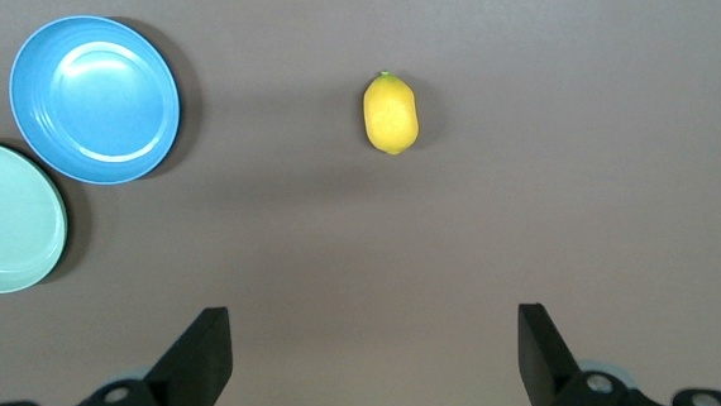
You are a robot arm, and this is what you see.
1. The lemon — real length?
About 9.5 centimetres, I think.
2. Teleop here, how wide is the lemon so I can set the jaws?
I'd put it at 5.8 centimetres.
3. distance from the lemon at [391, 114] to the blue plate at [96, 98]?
Best guess: 35.7 centimetres.
